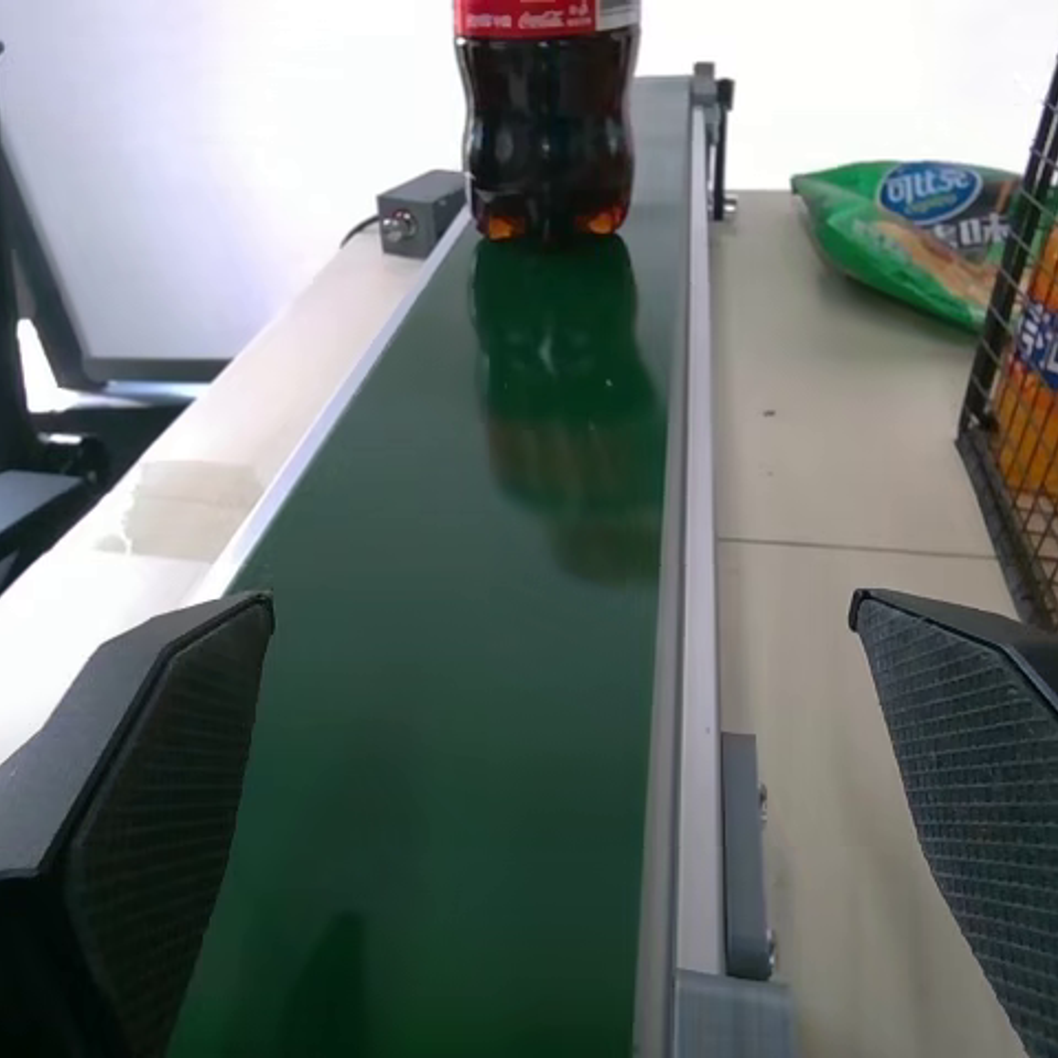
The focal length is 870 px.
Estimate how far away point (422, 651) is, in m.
0.14
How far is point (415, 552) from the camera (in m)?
0.16
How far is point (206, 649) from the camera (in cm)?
8.2
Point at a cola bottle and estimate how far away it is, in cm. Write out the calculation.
Location: (545, 113)
Endpoints: (466, 120), (629, 120)
Apparent size = 629 - 466 = 163 px
True size ≈ 5.5 cm
Depth = focal length · true size / apparent size = 870 · 5.5 / 163 = 29.4 cm
